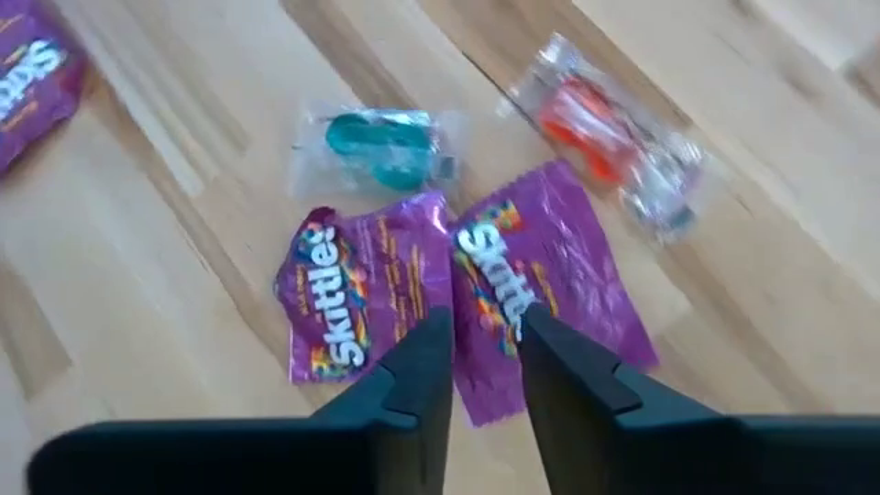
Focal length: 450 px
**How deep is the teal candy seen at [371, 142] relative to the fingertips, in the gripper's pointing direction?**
88 millimeters.

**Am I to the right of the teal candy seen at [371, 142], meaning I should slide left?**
Yes.

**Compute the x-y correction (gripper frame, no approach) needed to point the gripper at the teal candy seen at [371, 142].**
Left by 40 millimeters; up by 32 millimeters.

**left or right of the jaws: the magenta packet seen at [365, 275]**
Left.

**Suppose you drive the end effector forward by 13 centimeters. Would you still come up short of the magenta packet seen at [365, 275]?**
No.

